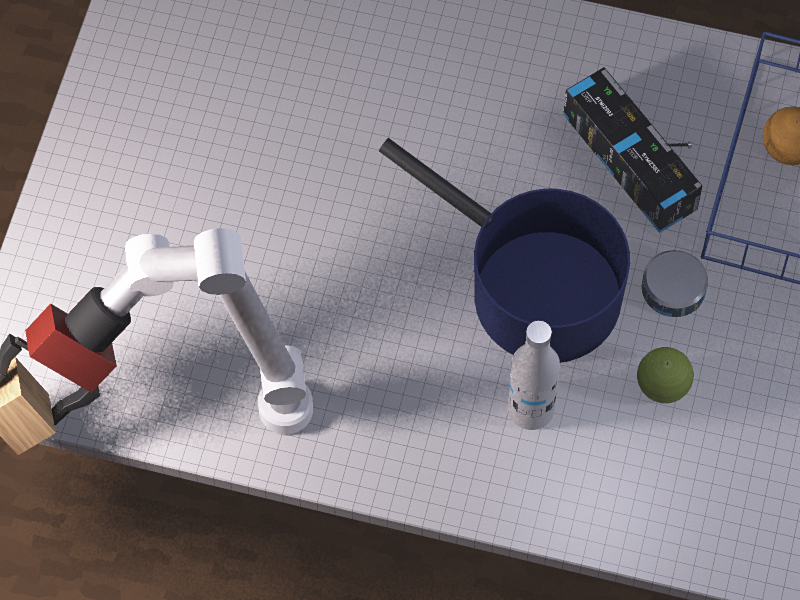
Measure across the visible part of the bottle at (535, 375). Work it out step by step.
Physical size ≈ 5.7 cm
Edge pixels: (511, 372), (557, 378)
Apparent size = √((557 − 511)² + (378 − 372)²) = 46 px
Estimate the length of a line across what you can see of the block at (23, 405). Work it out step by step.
Physical size ≈ 11.2 cm
Edge pixels: (15, 358), (30, 447)
Apparent size = √((30 − 15)² + (447 − 358)²) = 90 px
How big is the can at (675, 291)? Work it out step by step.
Physical size ≈ 8.9 cm
Edge pixels: (675, 250), (675, 316)
Apparent size = 316 − 250 = 66 px
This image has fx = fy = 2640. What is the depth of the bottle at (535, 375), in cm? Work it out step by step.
Distance = focal length × physical size / apparent size = 2640 × 5.7 / 46 = 327.1 cm
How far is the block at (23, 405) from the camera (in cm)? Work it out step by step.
Distance = focal length × physical size / apparent size = 2640 × 11.2 / 90 = 328.5 cm
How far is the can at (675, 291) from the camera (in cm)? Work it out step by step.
Distance = focal length × physical size / apparent size = 2640 × 8.9 / 66 = 356.0 cm
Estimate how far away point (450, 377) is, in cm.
342.8
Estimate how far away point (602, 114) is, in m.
3.521
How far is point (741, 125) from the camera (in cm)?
358.8
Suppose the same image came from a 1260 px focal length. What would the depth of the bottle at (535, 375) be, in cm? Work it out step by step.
Distance = focal length × physical size / apparent size = 1260 × 5.7 / 46 = 156.1 cm
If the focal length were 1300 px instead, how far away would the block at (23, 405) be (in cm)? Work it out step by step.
Distance = focal length × physical size / apparent size = 1300 × 11.2 / 90 = 161.8 cm
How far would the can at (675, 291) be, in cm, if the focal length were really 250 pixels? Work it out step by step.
Distance = focal length × physical size / apparent size = 250 × 8.9 / 66 = 33.7 cm
